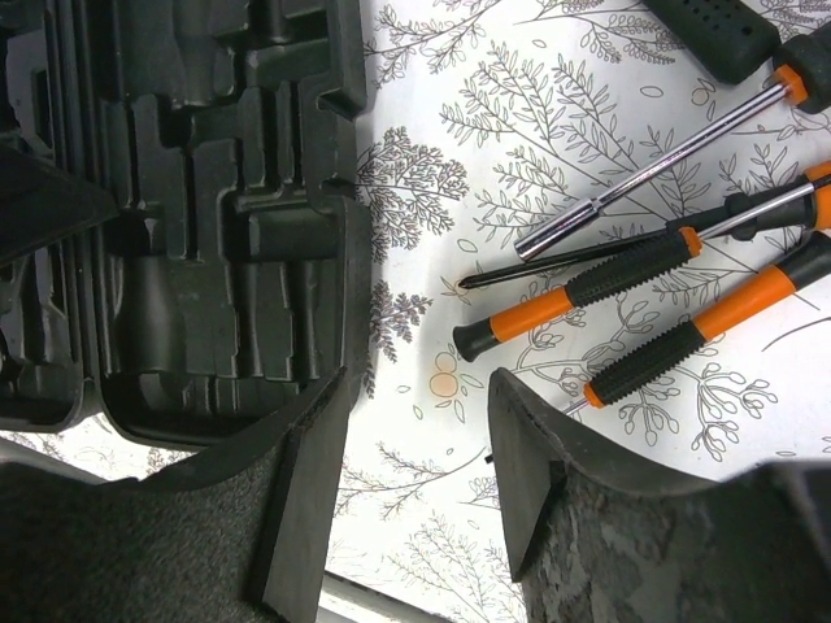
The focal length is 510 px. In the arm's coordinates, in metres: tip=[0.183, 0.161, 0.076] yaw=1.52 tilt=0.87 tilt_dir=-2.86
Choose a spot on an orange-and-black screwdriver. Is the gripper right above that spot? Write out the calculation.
Orange-and-black screwdriver: pixel (662, 253)
Spot straight below the gripper: (470, 355)
Offset right in the picture ≈ 0.069 m
Offset up in the picture ≈ 0.039 m
Picture right, in the arm's axes = (cos(yaw), sin(yaw)) = (cos(1.52), sin(1.52)) = (0.051, 0.999)
Picture up, in the arm's axes = (-sin(yaw), cos(yaw)) = (-0.999, 0.051)
Move = offset right × picture right + offset up × picture up = 0.069 × (0.051, 0.999) + 0.039 × (-0.999, 0.051) = (-0.035, 0.071) m
New position = tip + move = (0.183, 0.161) + (-0.035, 0.071) = (0.148, 0.232) m
Distance to move = √((-0.035)² + 0.071²) = 0.079 m
Lined up (within 0.02 m)? 0.079 ≥ 0.02, so no
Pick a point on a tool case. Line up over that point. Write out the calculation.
Tool case: pixel (179, 318)
Spot straight below the gripper: (470, 355)
Offset right in the picture ≈ -0.146 m
Offset up in the picture ≈ 0.012 m
Picture right, in the arm's axes = (cos(yaw), sin(yaw)) = (cos(1.52), sin(1.52)) = (0.051, 0.999)
Picture up, in the arm's axes = (-sin(yaw), cos(yaw)) = (-0.999, 0.051)
Move = offset right × picture right + offset up × picture up = -0.146 × (0.051, 0.999) + 0.012 × (-0.999, 0.051) = (-0.019, -0.145) m
New position = tip + move = (0.183, 0.161) + (-0.019, -0.145) = (0.164, 0.016) m
Distance to move = √((-0.019)² + (-0.145)²) = 0.146 m
Already lined up (within 0.02 m)? 0.146 ≥ 0.02, so no
